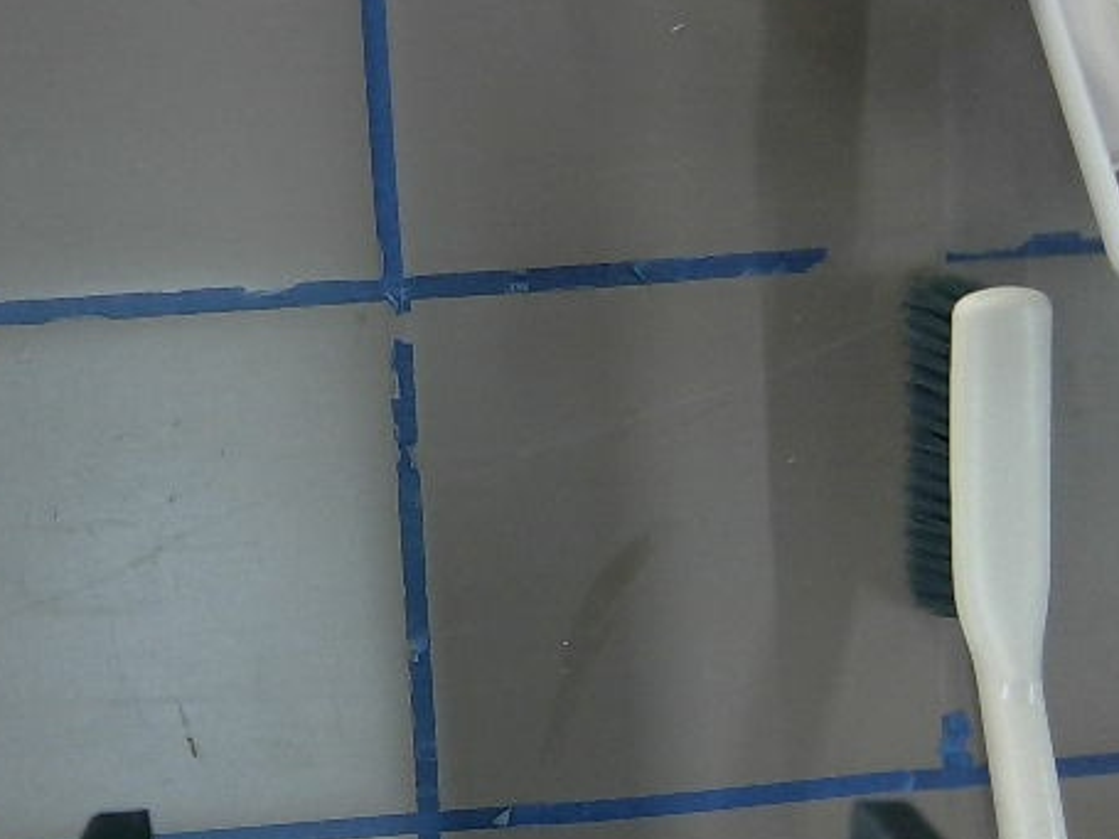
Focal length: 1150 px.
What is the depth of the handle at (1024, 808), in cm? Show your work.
Physical size ≈ 2.5 cm
Edge pixels: (997, 812), (1060, 803)
Size in the image = √((1060 - 997)² + (812 - 803)²) = 64 px
Distance from the camera = focal length × physical size / size in the image = 1150 × 2.5 / 64 = 44.9 cm
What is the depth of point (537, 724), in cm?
51.3
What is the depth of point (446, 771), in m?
0.51
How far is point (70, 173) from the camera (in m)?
0.46
